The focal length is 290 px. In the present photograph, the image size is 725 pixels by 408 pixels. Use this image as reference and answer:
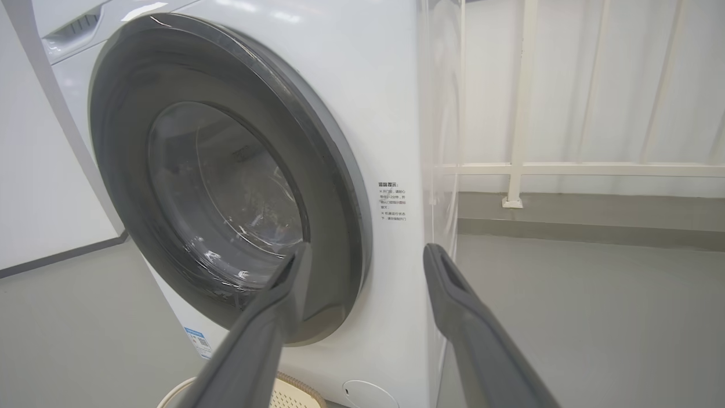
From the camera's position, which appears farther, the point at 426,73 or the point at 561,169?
the point at 561,169

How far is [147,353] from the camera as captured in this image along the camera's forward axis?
74.9cm

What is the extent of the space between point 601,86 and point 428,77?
92.5 cm

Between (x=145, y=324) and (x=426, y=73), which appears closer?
(x=426, y=73)

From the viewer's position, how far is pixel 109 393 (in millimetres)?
643

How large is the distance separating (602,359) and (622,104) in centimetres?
76.1

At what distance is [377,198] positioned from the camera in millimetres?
316

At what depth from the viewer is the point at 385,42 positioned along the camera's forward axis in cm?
24.7

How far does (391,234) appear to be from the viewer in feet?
1.086

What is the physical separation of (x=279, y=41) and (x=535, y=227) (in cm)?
103.5

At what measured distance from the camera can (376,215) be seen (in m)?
0.327

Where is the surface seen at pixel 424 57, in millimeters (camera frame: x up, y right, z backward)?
(135, 57, -261)

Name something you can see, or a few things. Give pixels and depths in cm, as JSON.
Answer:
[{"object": "white railing", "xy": [568, 168], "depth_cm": 94.0}]

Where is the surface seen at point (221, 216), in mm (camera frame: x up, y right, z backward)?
(-24, -267, -524)

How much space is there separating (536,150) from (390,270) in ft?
2.983

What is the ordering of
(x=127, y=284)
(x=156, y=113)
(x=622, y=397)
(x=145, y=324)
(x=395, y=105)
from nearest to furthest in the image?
(x=395, y=105) < (x=156, y=113) < (x=622, y=397) < (x=145, y=324) < (x=127, y=284)

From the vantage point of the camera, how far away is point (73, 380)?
0.686 metres

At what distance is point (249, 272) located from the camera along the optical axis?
1.629ft
